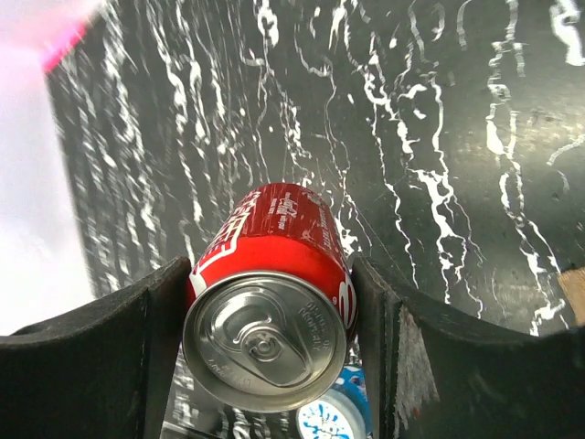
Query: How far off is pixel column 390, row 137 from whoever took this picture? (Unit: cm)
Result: ~32.7 cm
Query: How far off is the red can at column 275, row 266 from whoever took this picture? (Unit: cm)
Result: ~11.1 cm
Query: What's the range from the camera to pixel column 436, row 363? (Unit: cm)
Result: ~6.7 cm
